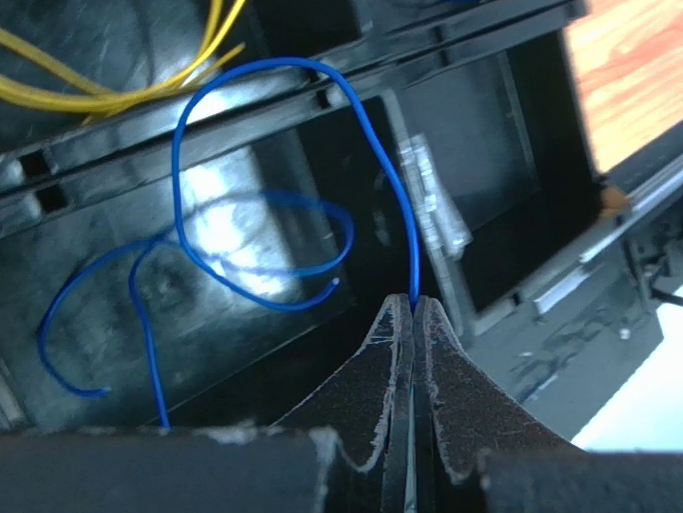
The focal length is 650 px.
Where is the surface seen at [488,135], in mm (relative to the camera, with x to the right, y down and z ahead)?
(88, -72, 378)

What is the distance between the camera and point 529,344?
41.4 centimetres

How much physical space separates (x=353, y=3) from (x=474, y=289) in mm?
141

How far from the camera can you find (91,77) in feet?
0.838

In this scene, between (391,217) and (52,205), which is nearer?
(52,205)

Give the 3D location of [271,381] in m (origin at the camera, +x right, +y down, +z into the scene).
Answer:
(-0.029, 0.053, 0.283)

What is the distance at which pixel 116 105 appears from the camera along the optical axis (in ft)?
0.828

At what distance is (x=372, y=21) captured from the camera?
0.228 meters

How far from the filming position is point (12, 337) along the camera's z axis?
0.250m

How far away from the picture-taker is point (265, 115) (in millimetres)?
210

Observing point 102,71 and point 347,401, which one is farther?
point 102,71

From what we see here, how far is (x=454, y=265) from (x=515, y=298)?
4.7 centimetres

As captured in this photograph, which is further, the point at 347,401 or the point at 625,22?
the point at 625,22

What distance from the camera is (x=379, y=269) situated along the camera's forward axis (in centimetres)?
28.7

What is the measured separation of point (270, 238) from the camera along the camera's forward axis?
30.0cm

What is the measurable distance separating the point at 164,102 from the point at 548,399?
33.3 centimetres

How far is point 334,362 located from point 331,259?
0.054 metres

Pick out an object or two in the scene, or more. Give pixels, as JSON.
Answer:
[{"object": "blue cable", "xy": [287, 61]}]
